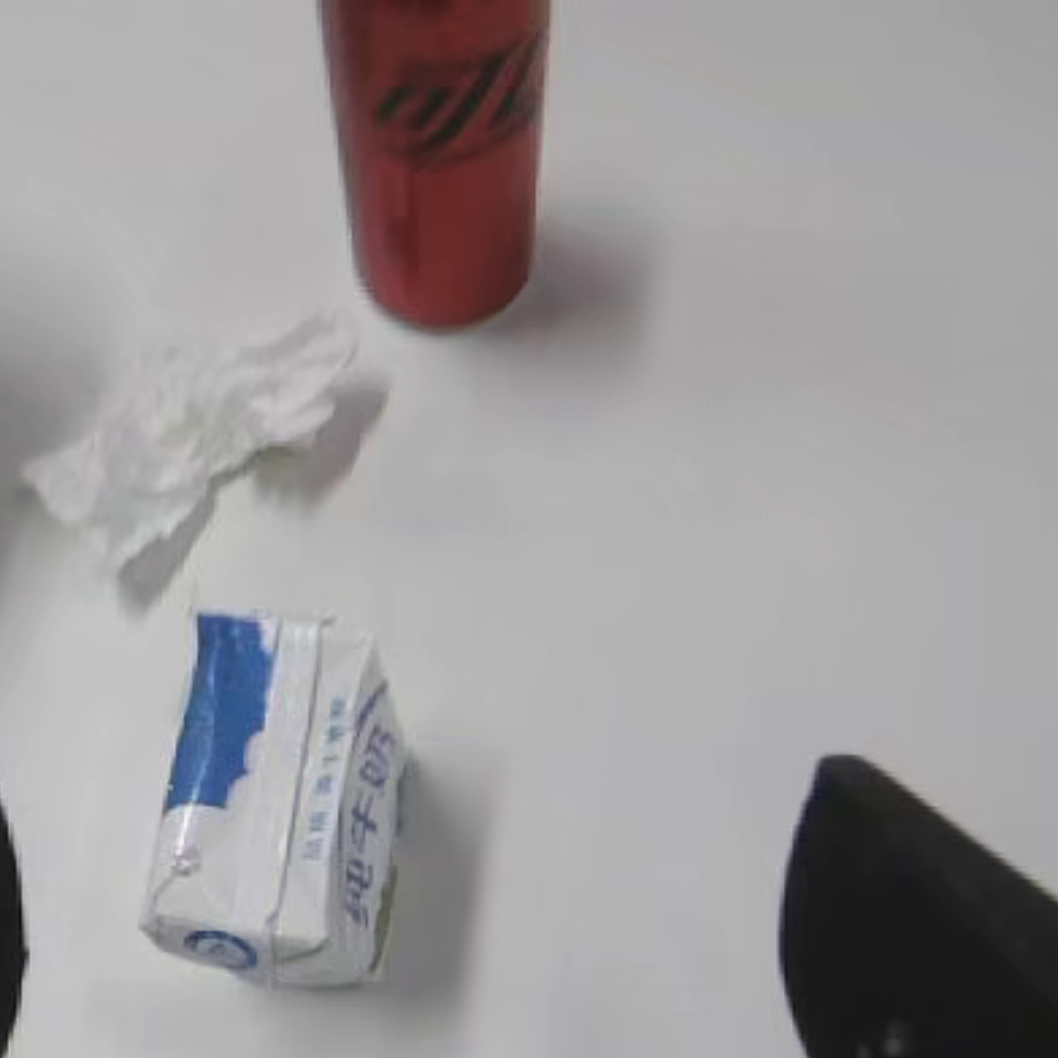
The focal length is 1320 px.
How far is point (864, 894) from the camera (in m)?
0.104
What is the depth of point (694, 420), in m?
0.388
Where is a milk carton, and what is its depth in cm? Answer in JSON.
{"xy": [271, 878], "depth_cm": 24.3}
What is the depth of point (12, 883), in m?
0.119
